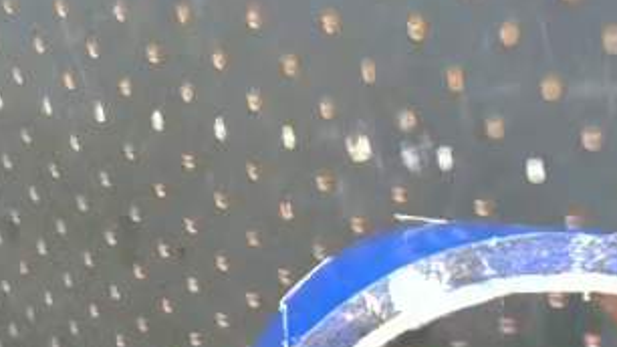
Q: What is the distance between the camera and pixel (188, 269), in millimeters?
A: 261 millimeters from the camera.
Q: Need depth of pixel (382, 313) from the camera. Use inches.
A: 2.9 inches from the camera.
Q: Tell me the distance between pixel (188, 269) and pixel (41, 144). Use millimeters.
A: That's roughly 82 millimeters.
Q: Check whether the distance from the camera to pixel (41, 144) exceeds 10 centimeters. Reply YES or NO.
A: YES.
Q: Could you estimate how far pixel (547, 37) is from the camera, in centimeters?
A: Roughly 19.6 centimeters.
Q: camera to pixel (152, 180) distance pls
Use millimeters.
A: Around 255 millimeters.
